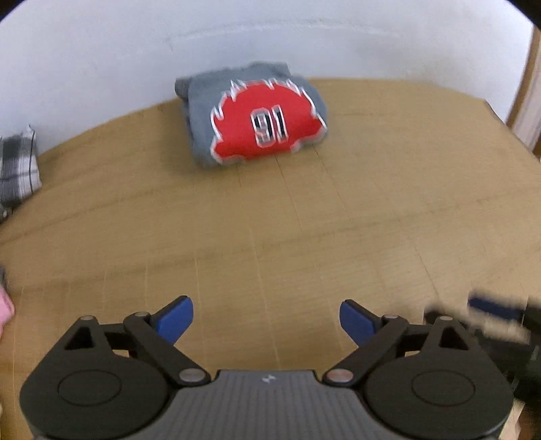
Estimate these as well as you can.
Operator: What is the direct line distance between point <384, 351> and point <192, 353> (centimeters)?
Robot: It comes to 19.4 centimeters.
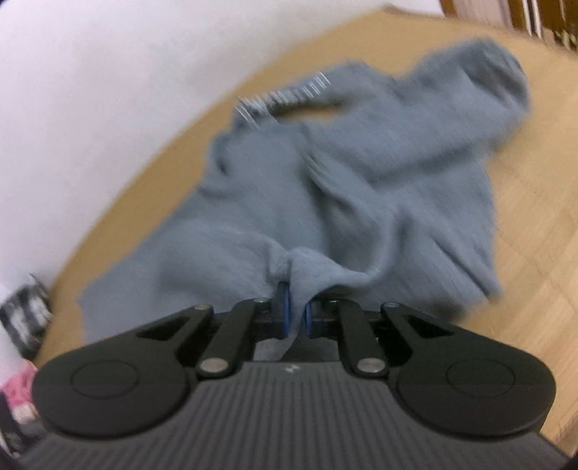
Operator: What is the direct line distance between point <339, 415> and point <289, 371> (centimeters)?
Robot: It comes to 1.8 centimeters.
